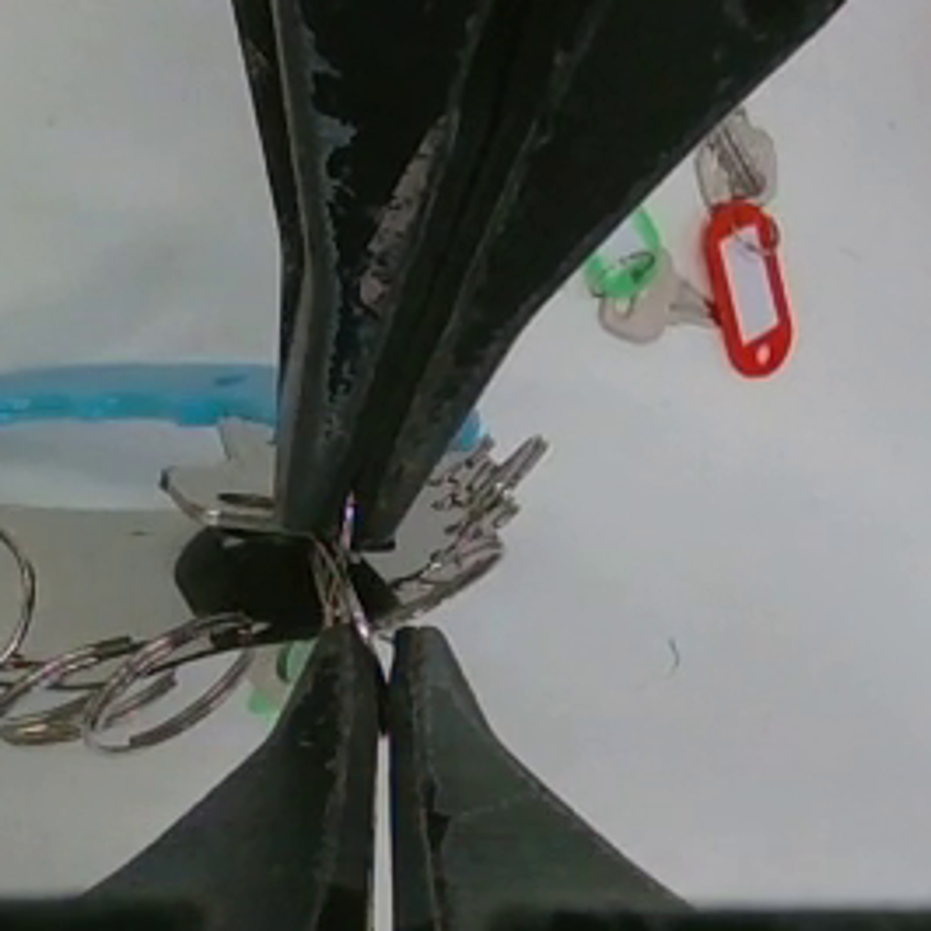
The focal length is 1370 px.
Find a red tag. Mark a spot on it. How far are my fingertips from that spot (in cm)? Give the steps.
Where the fingertips would meet: at (388, 653), depth ≈ 14.9 cm
Red tag: at (743, 232), depth ≈ 35.7 cm
Ahead = object depth - fingertip depth = 35.7 - 14.9 = 20.8 cm
Right of the fingertips ≈ 9.0 cm
Down from the fingertips ≈ -8.6 cm
Distance = √(ahead² + right² + down²) = √(20.8² + 9.0² + (-8.6)²) = 24.2 cm
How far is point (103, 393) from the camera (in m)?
0.291
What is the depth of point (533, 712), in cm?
35.5
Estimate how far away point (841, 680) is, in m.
0.402
